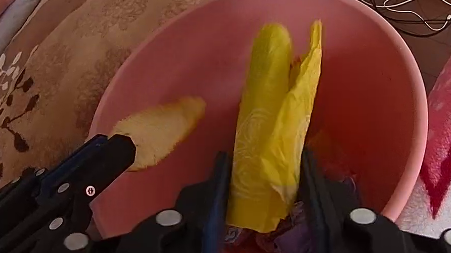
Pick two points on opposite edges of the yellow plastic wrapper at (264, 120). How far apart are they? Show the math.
Physical span ≈ 2.6 cm
Edges: (238, 116), (307, 129)
Span in the image = √((307 − 238)² + (129 − 116)²) = 70 px
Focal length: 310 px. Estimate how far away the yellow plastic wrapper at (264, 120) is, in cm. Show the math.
Depth = focal length × physical span / span in the image = 310 × 2.6 / 70 = 11.5 cm
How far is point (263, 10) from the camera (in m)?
0.246
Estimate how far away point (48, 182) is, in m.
0.121
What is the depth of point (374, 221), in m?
0.072
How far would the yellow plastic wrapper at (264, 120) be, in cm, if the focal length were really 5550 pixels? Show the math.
Depth = focal length × physical span / span in the image = 5550 × 2.6 / 70 = 206.1 cm
